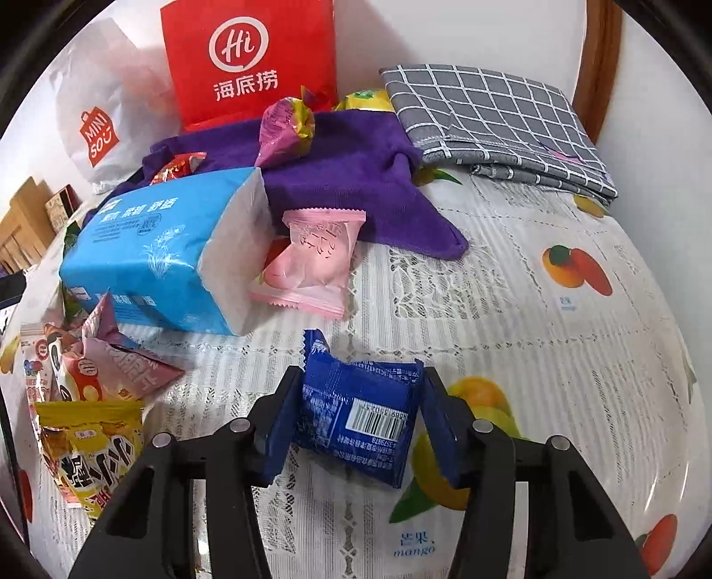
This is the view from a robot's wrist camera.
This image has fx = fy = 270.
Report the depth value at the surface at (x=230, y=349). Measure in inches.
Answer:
~5.3 in
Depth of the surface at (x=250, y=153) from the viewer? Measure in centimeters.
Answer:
~27.9 cm
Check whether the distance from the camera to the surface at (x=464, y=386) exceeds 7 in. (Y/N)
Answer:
N
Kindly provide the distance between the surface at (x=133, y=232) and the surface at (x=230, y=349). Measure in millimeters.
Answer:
~88 mm
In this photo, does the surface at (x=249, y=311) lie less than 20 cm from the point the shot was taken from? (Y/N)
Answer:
Y
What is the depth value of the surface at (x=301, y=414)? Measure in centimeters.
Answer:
~9.6 cm
